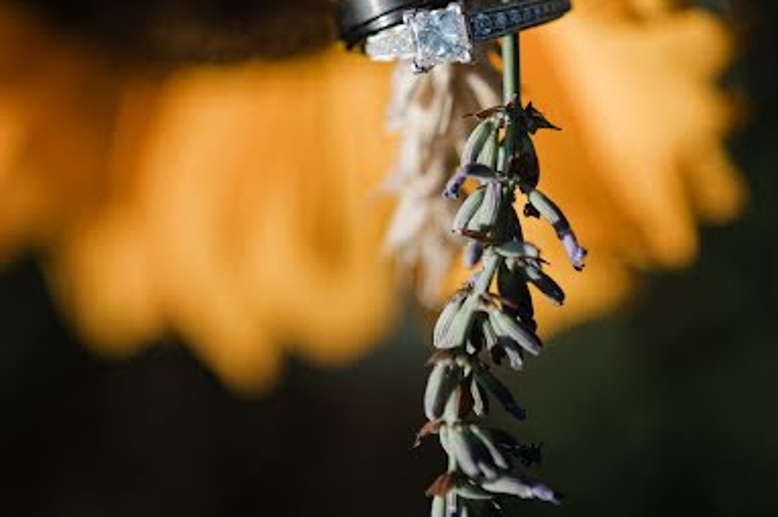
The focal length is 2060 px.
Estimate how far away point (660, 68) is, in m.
0.255
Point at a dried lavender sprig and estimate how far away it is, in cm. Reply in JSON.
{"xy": [469, 404], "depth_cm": 17.9}
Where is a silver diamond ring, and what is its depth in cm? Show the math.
Location: (461, 29)
Edges: (365, 51), (569, 3)
Apparent size = sqrt((569 - 365)^2 + (51 - 3)^2) = 210 px
True size: about 1.9 cm
Distance = focal length * true size / apparent size = 2060 * 1.9 / 210 = 18.6 cm
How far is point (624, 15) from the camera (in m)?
0.250
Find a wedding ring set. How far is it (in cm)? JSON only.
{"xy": [453, 1], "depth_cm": 18.9}
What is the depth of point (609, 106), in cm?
26.1
